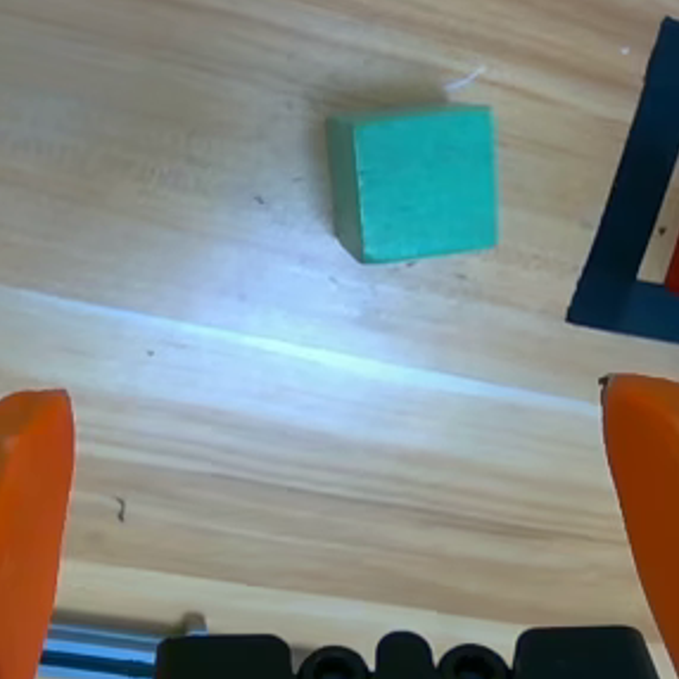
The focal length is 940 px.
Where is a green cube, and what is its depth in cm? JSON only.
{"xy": [414, 169], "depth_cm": 25.9}
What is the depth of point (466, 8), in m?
0.29
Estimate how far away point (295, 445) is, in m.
0.32
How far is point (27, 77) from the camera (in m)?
0.28
